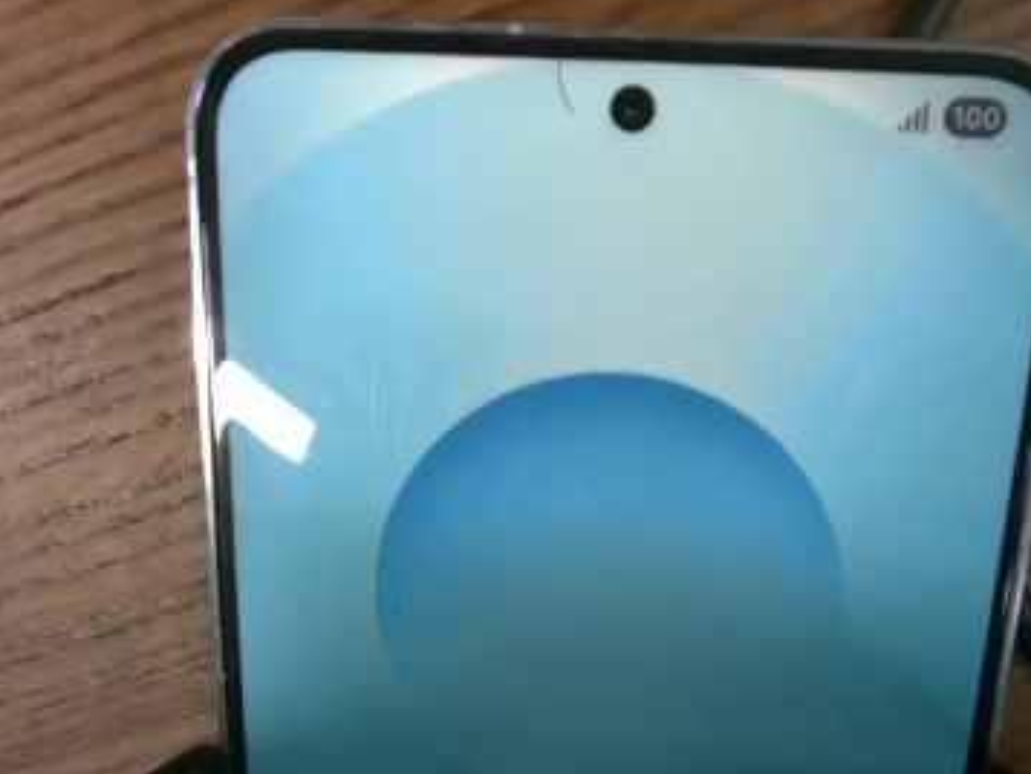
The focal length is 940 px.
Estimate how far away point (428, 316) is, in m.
0.07
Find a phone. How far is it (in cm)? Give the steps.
Position in the image: (633, 281)
Edges: (209, 499), (1029, 518)
Apparent size = sqrt((1029 - 209)^2 + (518 - 499)^2) = 820 px
Physical size: about 6.8 cm
Depth = focal length * physical size / apparent size = 940 * 6.8 / 820 = 7.8 cm
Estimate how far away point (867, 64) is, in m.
0.07
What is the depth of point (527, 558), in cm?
7.7
